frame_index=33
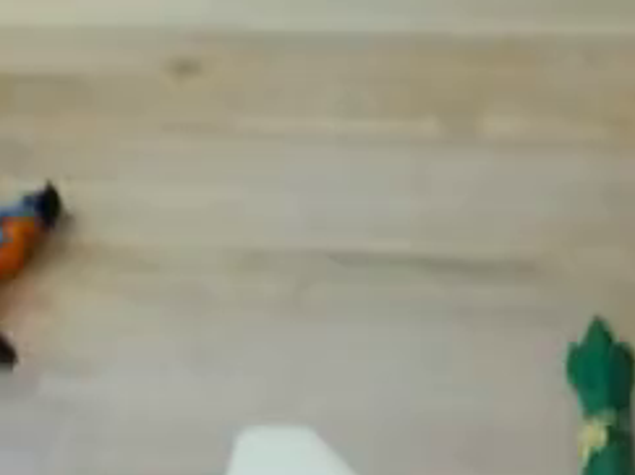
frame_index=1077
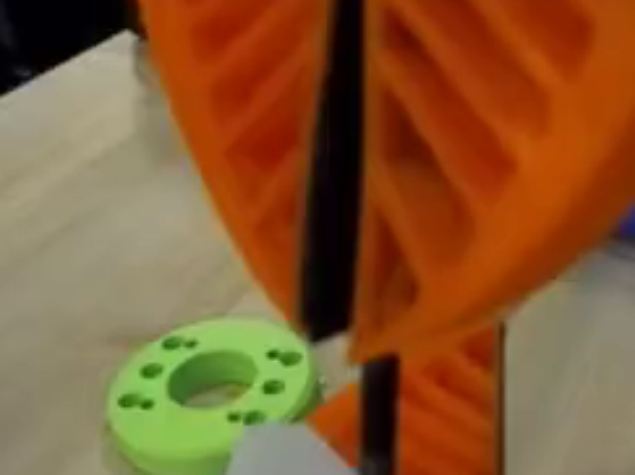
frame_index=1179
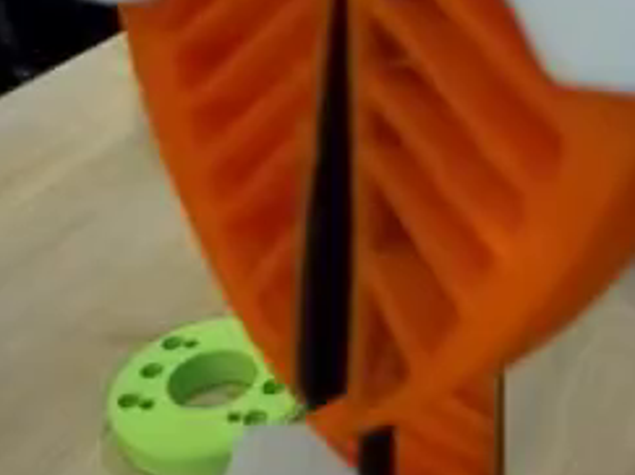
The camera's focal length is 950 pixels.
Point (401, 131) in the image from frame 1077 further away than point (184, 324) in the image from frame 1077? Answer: Nope
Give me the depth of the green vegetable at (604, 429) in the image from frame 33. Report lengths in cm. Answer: 41.3 cm
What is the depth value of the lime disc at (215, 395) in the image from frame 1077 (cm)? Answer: 43.6 cm
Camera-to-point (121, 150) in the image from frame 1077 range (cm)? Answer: 66.3 cm
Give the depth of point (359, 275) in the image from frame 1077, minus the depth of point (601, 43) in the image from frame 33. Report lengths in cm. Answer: -47.5 cm
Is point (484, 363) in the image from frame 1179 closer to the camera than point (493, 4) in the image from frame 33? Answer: Yep
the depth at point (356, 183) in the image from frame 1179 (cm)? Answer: 12.9 cm
